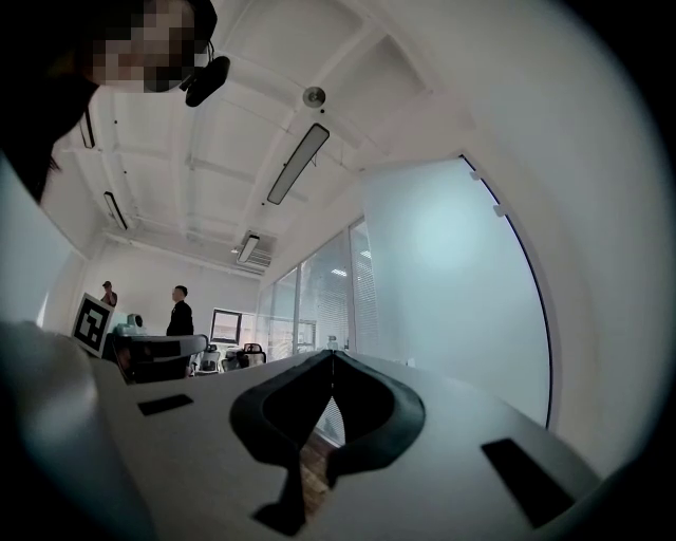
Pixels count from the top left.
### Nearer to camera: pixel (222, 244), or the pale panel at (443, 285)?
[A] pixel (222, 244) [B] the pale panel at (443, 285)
[B] the pale panel at (443, 285)

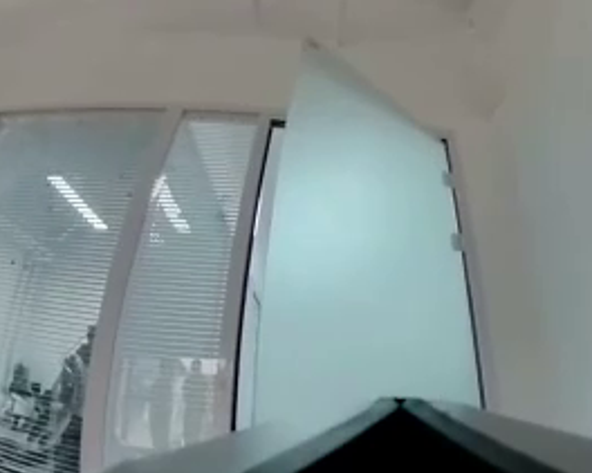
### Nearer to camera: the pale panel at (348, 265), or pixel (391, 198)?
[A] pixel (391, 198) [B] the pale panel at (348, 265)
[B] the pale panel at (348, 265)

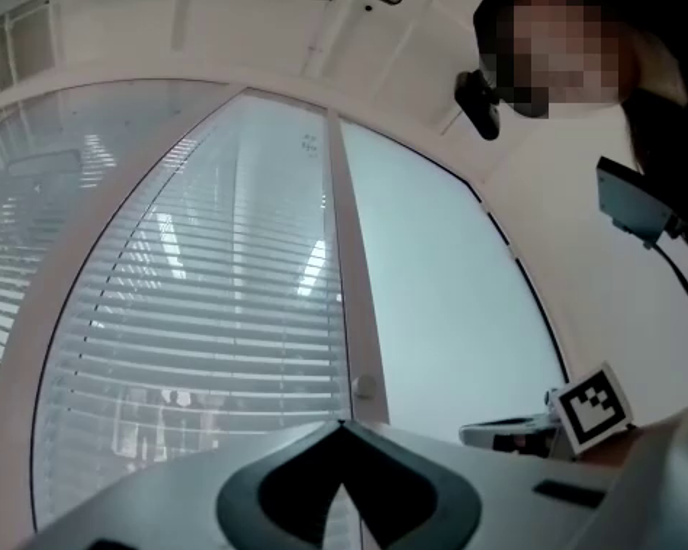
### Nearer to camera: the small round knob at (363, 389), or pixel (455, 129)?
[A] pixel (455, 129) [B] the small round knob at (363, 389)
[B] the small round knob at (363, 389)

